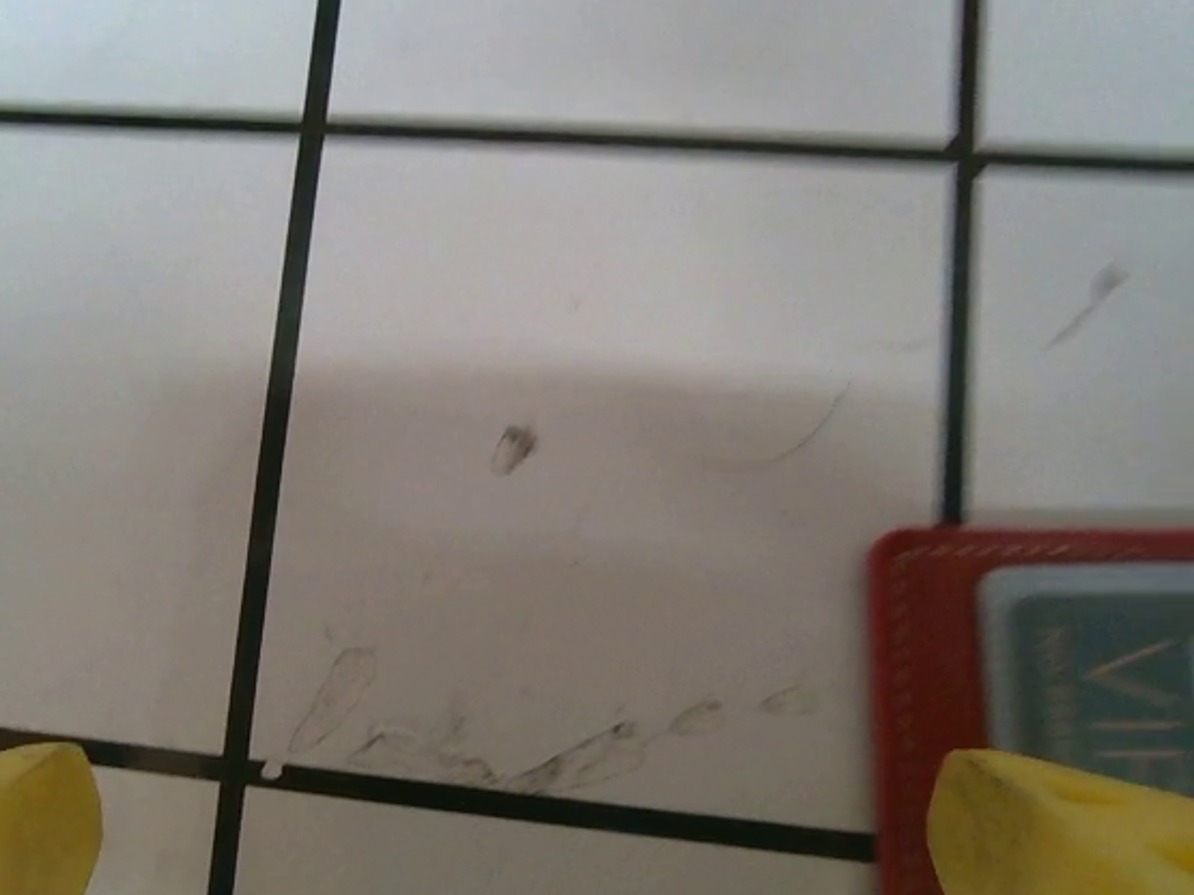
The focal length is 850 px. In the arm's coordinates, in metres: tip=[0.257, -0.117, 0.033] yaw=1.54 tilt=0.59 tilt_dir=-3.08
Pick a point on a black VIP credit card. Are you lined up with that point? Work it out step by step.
Black VIP credit card: pixel (1087, 642)
Spot straight below the gripper: (525, 744)
Gap right in the picture ≈ 0.073 m
Gap up in the picture ≈ 0.015 m
Picture right, in the arm's axes = (cos(yaw), sin(yaw)) = (cos(1.54), sin(1.54)) = (0.031, 1.000)
Picture up, in the arm's axes = (-sin(yaw), cos(yaw)) = (-1.000, 0.031)
Move = gap right × picture right + gap up × picture up = 0.073 × (0.031, 1.000) + 0.015 × (-1.000, 0.031) = (-0.013, 0.073) m
New position = tip + move = (0.257, -0.117) + (-0.013, 0.073) = (0.244, -0.044) m
Length of the move = √((-0.013)² + 0.073²) = 0.074 m
Lined up (within 0.02 m)? 0.074 ≥ 0.02, so no
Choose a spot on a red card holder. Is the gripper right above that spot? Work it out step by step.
Red card holder: pixel (924, 571)
Spot straight below the gripper: (525, 744)
Gap right in the picture ≈ 0.054 m
Gap up in the picture ≈ 0.025 m
Picture right, in the arm's axes = (cos(yaw), sin(yaw)) = (cos(1.54), sin(1.54)) = (0.031, 1.000)
Picture up, in the arm's axes = (-sin(yaw), cos(yaw)) = (-1.000, 0.031)
Move = gap right × picture right + gap up × picture up = 0.054 × (0.031, 1.000) + 0.025 × (-1.000, 0.031) = (-0.023, 0.055) m
New position = tip + move = (0.257, -0.117) + (-0.023, 0.055) = (0.234, -0.062) m
Length of the move = √((-0.023)² + 0.055²) = 0.060 m
Lined up (within 0.02 m)? 0.060 ≥ 0.02, so no
